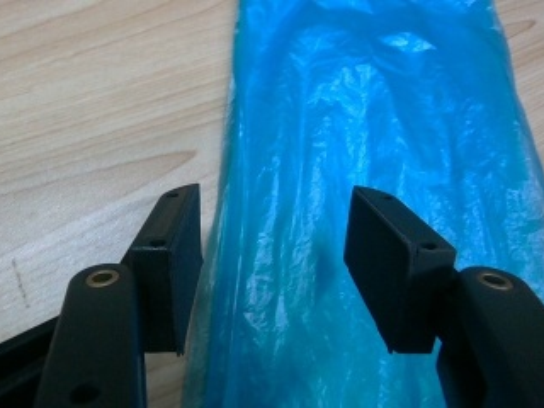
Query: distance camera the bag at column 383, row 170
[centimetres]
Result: 13.6 cm
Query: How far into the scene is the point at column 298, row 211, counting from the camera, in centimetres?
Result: 12.4 cm
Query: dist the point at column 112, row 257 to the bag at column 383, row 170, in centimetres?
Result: 9.6 cm
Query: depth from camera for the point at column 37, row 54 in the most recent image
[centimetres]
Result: 12.7 cm
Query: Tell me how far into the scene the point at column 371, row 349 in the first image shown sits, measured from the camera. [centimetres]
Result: 11.3 cm
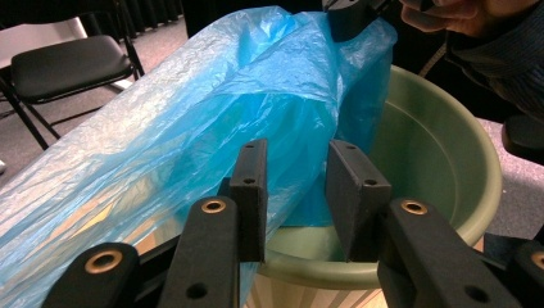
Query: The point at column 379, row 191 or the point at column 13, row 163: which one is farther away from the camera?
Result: the point at column 13, row 163
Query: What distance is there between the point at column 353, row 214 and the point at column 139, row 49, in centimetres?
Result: 239.4 cm
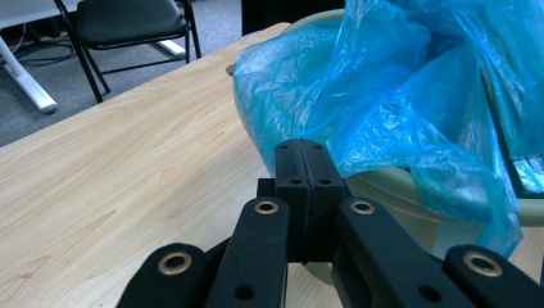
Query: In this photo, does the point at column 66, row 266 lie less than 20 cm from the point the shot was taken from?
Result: no
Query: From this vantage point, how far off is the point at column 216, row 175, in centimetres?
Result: 36.2 cm
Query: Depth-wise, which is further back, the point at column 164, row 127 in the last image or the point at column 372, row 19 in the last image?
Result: the point at column 164, row 127 in the last image
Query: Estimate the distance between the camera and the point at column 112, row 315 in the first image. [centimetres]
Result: 5.7 cm
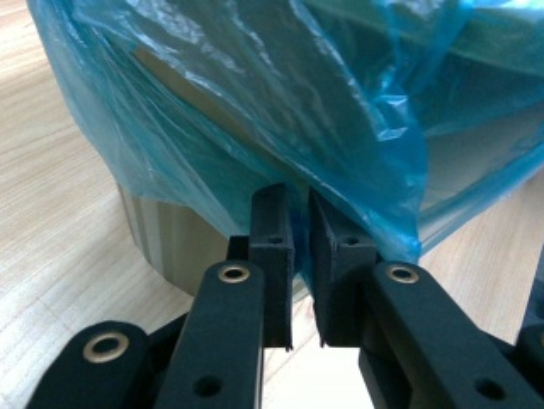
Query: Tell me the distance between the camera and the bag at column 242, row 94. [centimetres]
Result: 8.6 cm
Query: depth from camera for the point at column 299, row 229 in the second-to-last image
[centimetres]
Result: 8.2 cm
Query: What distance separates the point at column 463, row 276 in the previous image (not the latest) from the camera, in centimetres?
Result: 5.4 cm
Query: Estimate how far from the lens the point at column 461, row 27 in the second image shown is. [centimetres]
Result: 22.4 cm
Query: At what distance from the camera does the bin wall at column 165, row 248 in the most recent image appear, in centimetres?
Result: 19.2 cm
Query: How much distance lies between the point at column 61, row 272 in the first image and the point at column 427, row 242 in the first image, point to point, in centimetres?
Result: 9.7 cm
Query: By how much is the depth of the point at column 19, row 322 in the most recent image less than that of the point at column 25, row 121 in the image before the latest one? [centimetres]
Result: 106.3 cm
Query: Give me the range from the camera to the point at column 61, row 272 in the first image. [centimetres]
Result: 10.3 cm
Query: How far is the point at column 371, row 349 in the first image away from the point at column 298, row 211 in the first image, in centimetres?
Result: 4.7 cm
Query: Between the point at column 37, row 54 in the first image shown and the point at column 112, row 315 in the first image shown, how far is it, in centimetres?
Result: 11.7 cm
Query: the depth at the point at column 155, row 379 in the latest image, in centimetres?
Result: 6.1 cm
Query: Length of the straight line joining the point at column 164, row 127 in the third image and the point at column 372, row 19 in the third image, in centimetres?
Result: 33.4 cm
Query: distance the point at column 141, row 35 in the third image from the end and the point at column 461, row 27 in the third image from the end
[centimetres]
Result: 252.6 cm
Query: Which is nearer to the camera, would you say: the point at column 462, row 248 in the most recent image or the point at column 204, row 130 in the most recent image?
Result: the point at column 204, row 130 in the most recent image
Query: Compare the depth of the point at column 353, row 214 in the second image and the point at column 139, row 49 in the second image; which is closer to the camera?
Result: the point at column 353, row 214 in the second image
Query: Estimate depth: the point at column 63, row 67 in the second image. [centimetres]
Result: 100.0 cm
